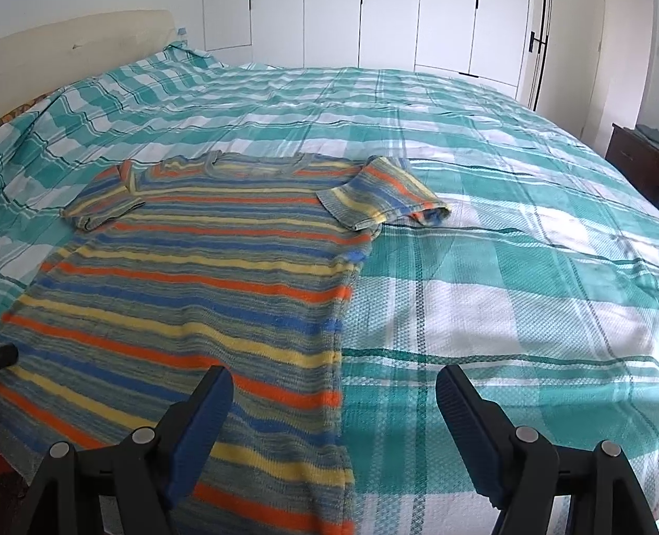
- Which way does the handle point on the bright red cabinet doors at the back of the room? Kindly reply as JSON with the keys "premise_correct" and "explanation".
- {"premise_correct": false, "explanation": "The cabinet doors at the back of the room are white, not bright red."}
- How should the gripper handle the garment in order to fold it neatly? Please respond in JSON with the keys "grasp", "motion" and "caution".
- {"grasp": "Pinch only the garment's fabric at a sleeve or along a side edge.", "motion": "Lift gently and fold the edge inward over the body of the garment, then release it flat.", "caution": "Avoid catching the fabric underneath and do not pull hard enough to stretch the knit."}
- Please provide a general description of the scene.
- The photo shows a bedroom in which a striped, short-sleeved garment is spread out on a bed with a patterned cover. Two dark gripper fingers extend into the foreground, one over the garment and the other over the bed cover. Pale cabinet doors line the far wall, and a dark piece of furniture is partly visible at the right.
- need distance the bedspread near (x=511, y=265) to the surface at (x=466, y=124)
Round it. Answer in a sentence.
- The distance is about 51cm.
